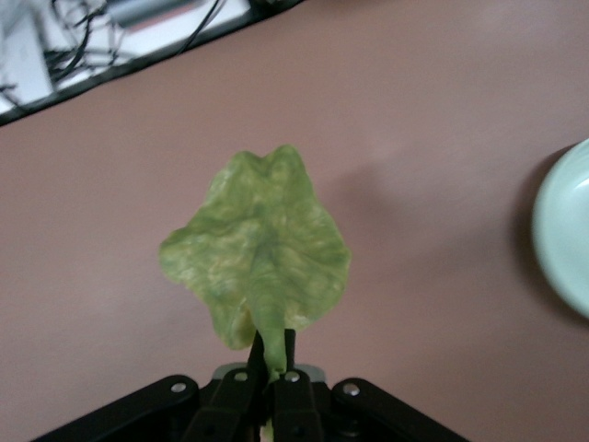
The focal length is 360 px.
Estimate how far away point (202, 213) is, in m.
0.17
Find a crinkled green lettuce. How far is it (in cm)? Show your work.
Location: (262, 253)
Edges: (205, 202), (333, 304)
Span in the image = sqrt((333 - 205)^2 + (304 - 202)^2) = 164 px
True span: about 7.5 cm
Distance from the camera = focal length * true span / span in the image = 360 * 7.5 / 164 = 16.5 cm
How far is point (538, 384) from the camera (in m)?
0.36
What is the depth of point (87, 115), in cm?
40.6
